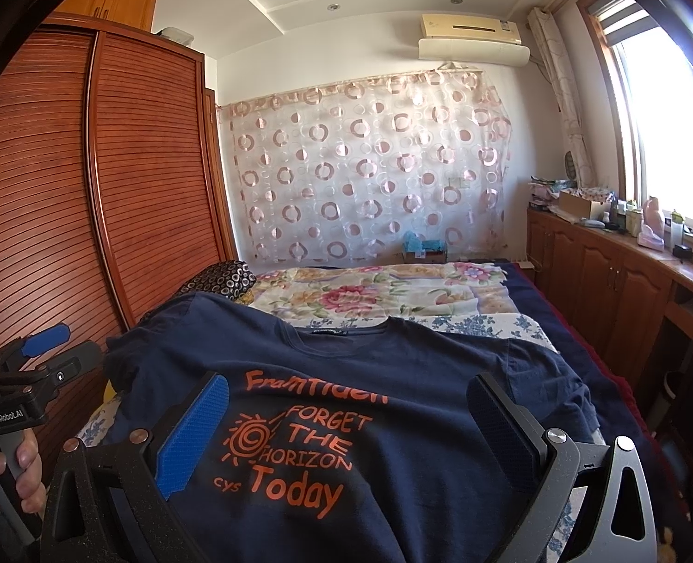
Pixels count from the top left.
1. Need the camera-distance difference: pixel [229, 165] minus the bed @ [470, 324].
166.4 centimeters.
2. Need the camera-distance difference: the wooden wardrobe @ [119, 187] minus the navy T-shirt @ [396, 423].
46.2 centimeters.
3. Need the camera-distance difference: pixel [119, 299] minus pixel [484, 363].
41.3 centimeters.
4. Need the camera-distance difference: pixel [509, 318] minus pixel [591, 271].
-66.2 centimeters.
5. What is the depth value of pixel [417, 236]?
207.0 centimeters.
